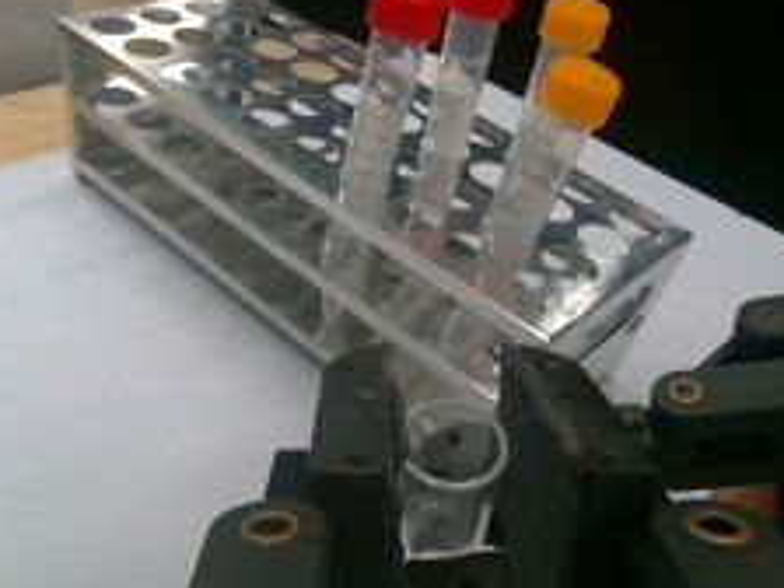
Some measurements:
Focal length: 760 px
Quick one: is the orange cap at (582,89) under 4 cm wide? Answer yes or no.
yes
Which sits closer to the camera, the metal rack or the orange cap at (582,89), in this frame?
the orange cap
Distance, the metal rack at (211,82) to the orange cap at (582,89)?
14.8 cm
